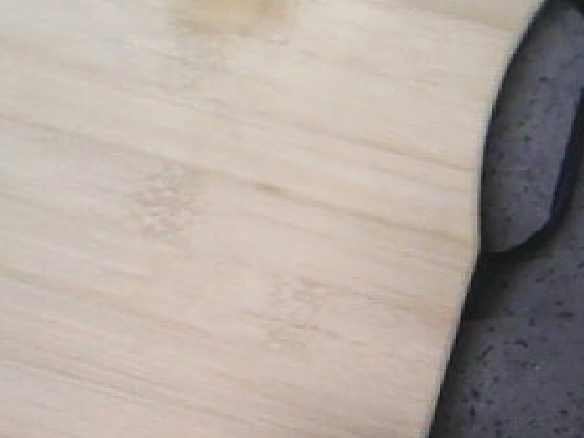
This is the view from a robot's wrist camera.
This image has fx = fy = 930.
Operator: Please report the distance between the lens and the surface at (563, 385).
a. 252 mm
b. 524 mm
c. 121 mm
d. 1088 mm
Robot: a
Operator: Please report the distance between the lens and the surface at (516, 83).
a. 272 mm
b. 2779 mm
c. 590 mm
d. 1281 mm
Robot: a
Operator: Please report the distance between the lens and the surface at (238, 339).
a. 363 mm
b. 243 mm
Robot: b
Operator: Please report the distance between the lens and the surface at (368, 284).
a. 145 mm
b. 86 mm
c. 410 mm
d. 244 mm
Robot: d
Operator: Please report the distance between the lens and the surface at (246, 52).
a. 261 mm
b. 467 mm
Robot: a
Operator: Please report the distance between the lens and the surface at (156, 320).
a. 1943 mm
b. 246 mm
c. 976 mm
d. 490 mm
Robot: b
